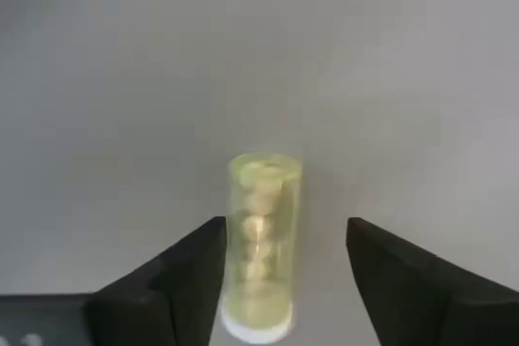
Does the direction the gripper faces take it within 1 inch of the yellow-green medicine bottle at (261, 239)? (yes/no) Yes.
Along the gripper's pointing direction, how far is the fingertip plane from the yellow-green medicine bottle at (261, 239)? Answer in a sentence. The approach-axis offset between the TCP and the yellow-green medicine bottle at (261, 239) is 0.6 centimetres.
